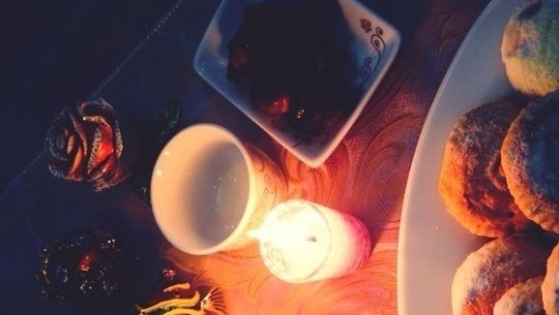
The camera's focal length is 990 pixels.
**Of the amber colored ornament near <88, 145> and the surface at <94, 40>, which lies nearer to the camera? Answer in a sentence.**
The amber colored ornament near <88, 145> is in front.

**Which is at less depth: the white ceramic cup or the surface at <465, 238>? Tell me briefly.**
The surface at <465, 238>, it seems.

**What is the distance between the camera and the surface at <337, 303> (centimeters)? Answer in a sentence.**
I'd say 51.0 cm.

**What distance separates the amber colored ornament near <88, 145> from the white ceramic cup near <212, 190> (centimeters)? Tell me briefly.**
Just about 7.1 cm.

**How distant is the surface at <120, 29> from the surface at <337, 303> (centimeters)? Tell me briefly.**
Best guess: 25.1 cm.

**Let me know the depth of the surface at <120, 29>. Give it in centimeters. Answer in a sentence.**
That's 63.2 cm.

